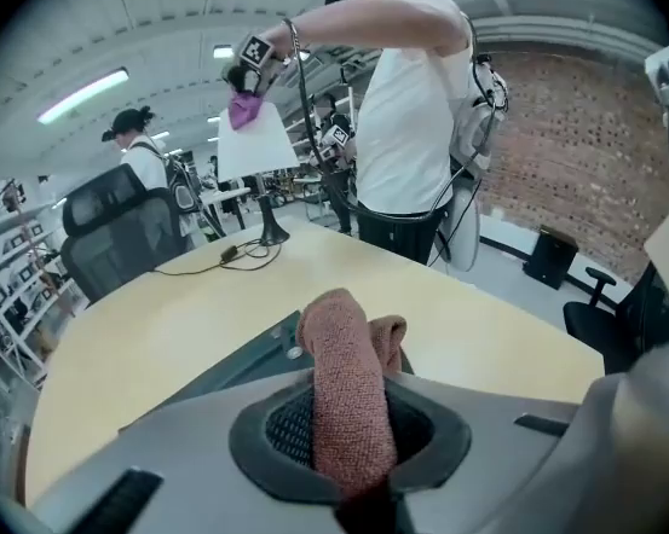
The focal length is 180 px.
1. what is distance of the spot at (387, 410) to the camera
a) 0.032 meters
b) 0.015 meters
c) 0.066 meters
c
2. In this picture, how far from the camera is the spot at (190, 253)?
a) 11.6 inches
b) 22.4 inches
b
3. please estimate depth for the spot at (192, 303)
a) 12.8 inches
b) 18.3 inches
a
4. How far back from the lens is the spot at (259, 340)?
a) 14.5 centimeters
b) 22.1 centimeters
b
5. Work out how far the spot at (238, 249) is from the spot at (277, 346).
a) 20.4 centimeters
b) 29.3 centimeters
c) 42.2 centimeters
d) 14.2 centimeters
c
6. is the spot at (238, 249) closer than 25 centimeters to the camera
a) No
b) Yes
a
